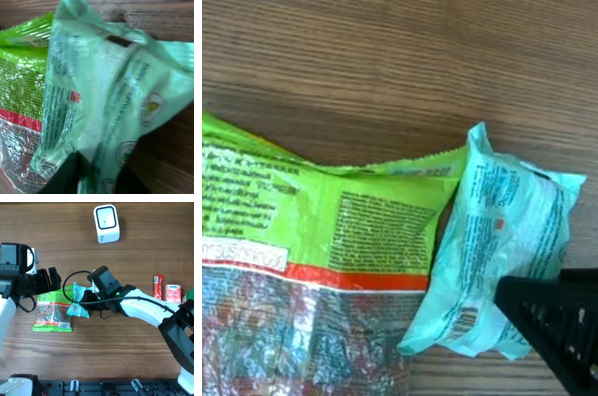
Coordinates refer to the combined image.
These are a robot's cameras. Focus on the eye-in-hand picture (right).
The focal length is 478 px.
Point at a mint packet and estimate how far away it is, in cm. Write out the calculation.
Position in the image: (508, 239)
Edge pixels: (464, 354), (526, 162)
Span in pixels = sqrt((526 - 464)**2 + (354 - 162)**2) = 202 px
Real span ~ 11.0 cm
Distance from the camera = focal length * real span / span in pixels = 478 * 11.0 / 202 = 26.0 cm
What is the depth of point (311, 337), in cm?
23.5
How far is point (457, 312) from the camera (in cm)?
24.3
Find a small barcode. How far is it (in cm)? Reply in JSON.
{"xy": [466, 326], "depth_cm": 24.6}
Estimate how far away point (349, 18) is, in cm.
25.9
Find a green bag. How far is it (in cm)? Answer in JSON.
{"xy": [297, 269], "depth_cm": 23.1}
